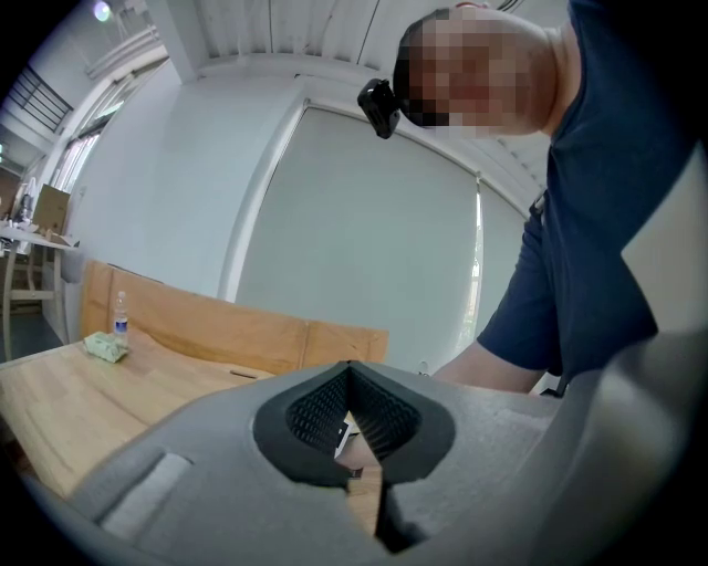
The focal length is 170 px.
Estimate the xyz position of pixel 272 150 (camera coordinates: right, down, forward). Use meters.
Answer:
(-0.517, -0.838, 0.841)

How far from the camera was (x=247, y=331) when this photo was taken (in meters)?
0.67

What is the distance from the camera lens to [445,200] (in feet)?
4.05

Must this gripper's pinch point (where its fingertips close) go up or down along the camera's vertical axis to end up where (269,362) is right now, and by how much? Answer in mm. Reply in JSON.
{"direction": "down", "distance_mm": 321}

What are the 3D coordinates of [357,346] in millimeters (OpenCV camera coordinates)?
(21, 324, 798)

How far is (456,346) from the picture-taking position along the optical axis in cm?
120.8

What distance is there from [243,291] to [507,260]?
2.40 m

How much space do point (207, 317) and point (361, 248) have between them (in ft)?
3.02

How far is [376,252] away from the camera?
105.9 centimetres

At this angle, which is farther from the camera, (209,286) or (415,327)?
(415,327)

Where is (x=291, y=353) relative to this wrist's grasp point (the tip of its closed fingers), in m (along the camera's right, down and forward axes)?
(-0.296, 0.279, 0.603)

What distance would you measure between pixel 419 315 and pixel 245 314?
3.499 feet

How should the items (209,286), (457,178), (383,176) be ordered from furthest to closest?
(457,178) → (383,176) → (209,286)

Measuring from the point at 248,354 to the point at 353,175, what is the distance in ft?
4.08

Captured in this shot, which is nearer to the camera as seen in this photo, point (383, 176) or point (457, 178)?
point (383, 176)

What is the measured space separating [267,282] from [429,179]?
57.59 inches

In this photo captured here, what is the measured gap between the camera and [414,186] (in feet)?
3.81

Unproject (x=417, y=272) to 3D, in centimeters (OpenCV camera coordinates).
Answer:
(45.0, -6.5, 112.9)

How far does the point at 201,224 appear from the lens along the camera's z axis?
65.6 centimetres

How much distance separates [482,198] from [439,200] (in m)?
0.69

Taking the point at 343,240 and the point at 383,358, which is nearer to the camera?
the point at 383,358

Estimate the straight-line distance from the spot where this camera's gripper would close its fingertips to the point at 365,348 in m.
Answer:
0.76

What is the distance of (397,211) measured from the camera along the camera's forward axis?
3.647ft

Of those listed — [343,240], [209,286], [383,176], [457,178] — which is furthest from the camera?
[457,178]

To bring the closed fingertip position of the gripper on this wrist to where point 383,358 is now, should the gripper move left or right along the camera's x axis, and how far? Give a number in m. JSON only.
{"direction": "right", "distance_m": 0.149}

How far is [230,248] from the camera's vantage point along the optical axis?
2.362ft

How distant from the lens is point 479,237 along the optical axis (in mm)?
1325
